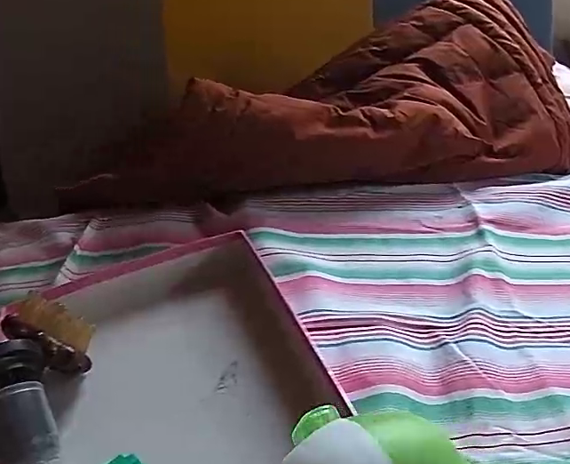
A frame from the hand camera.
point (426, 87) depth value	572 mm
depth at point (111, 201)	524 mm
camera range to point (130, 335)	356 mm
greater camera distance (point (77, 389), point (256, 456))	point (77, 389)
point (426, 87) → point (256, 456) length	446 mm
est. distance point (56, 460) to point (130, 447)	46 mm
Euclidean point (130, 335)–point (111, 201)	207 mm
